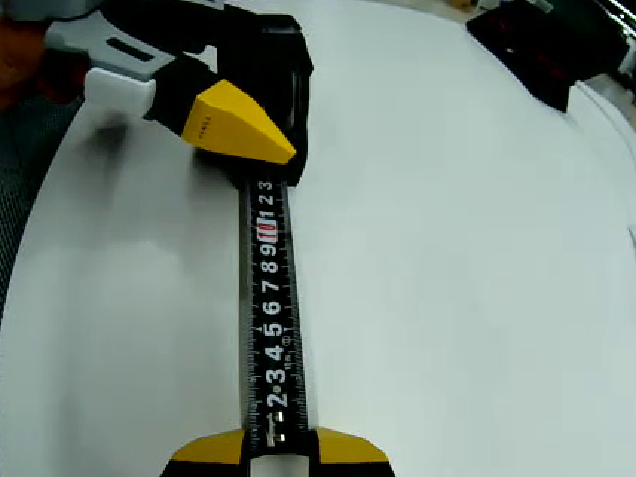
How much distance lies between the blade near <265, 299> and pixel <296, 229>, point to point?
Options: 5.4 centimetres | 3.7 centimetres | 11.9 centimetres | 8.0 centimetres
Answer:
5.4 centimetres
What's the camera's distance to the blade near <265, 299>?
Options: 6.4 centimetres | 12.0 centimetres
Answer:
12.0 centimetres
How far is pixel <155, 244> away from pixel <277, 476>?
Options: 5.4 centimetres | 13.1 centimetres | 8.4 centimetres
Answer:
13.1 centimetres
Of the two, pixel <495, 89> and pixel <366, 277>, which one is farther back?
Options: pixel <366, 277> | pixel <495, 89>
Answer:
pixel <495, 89>
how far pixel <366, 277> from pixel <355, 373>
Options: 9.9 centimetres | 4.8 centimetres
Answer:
4.8 centimetres
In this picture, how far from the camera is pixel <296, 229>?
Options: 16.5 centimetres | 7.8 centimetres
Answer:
16.5 centimetres
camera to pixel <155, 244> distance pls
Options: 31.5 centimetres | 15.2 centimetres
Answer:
15.2 centimetres
